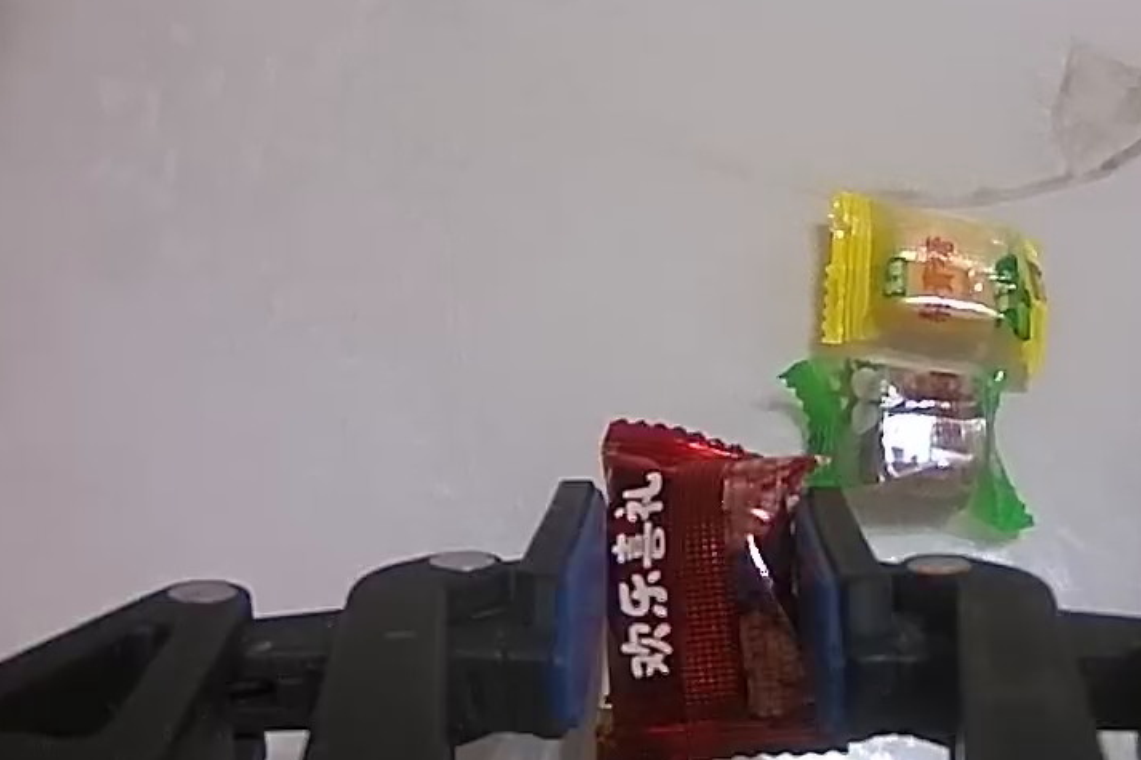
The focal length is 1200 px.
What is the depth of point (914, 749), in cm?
18.2
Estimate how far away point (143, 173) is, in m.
0.227
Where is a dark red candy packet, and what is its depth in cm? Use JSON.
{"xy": [706, 671], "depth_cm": 14.2}
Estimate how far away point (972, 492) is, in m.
0.199
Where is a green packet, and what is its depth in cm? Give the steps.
Pixel: (911, 432)
Edge pixels: (902, 499), (915, 366)
Size in the image = √((915 − 902)² + (499 − 366)²) = 134 px
Real size ≈ 2.3 cm
Depth = focal length × real size ÷ size in the image = 1200 × 2.3 ÷ 134 = 20.6 cm
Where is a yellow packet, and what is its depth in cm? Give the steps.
Pixel: (911, 280)
Edge pixels: (825, 267), (1047, 306)
Size in the image = √((1047 − 825)² + (306 − 267)²) = 225 px
Real size ≈ 4.5 cm
Depth = focal length × real size ÷ size in the image = 1200 × 4.5 ÷ 225 = 24.0 cm
